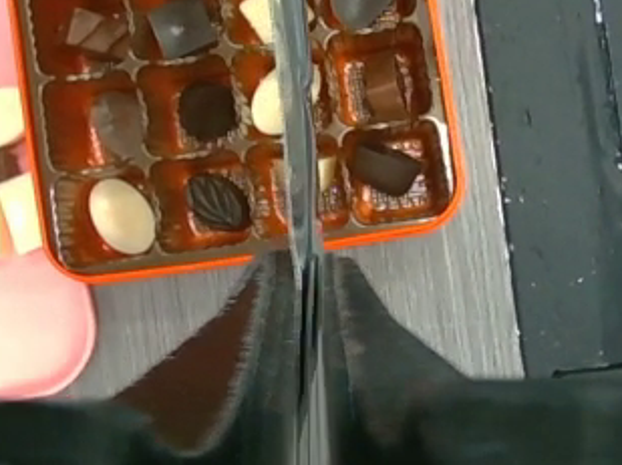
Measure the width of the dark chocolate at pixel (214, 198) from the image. 2.9 centimeters
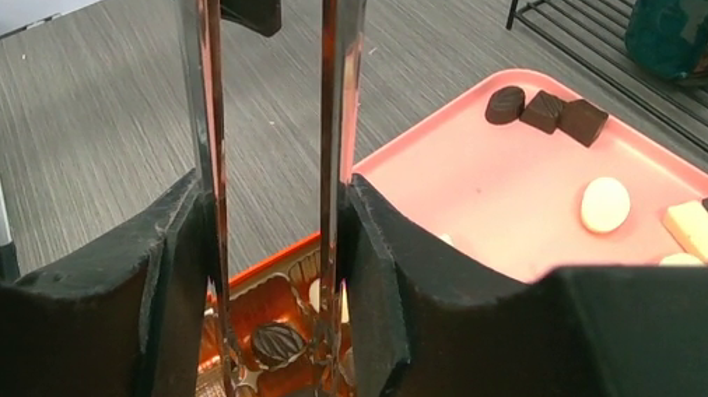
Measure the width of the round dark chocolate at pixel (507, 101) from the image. 2.7 centimeters
